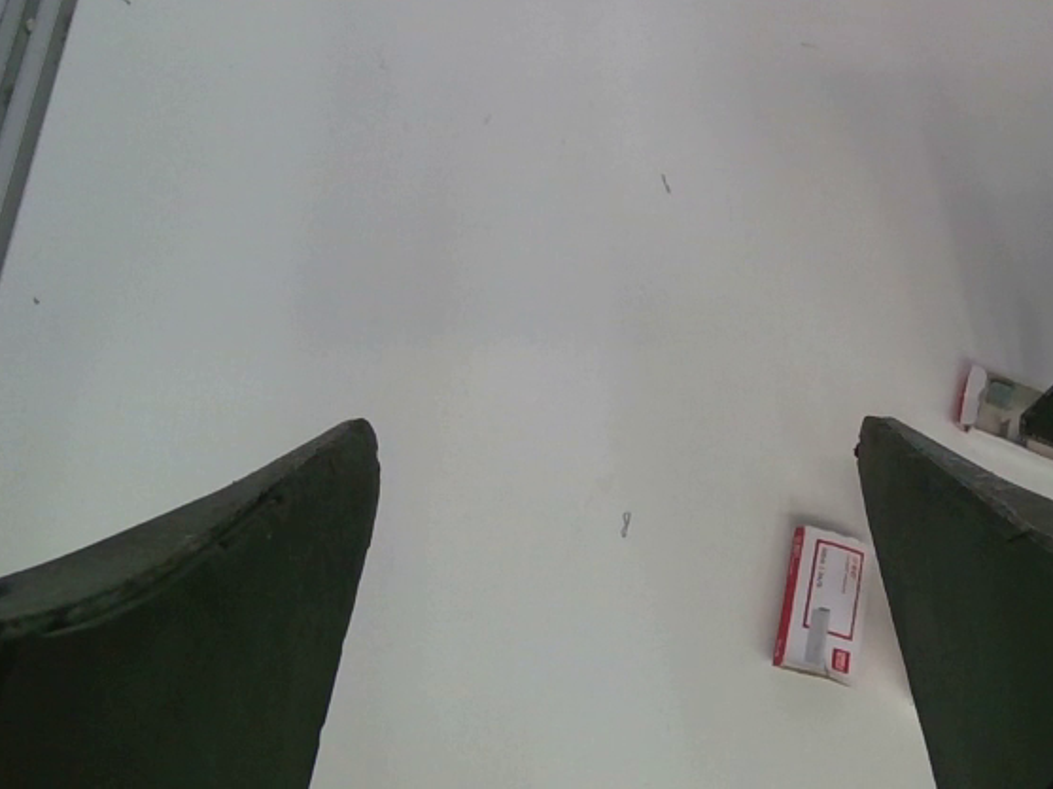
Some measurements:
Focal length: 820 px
Query: From this photo, how wide is the box in millimeters?
Result: ~38 millimeters
Query: Measure longest side of the box. Give it in millimeters.
Result: ~66 millimeters
Query: distance from camera to the box in millimeters?
Result: ~385 millimeters
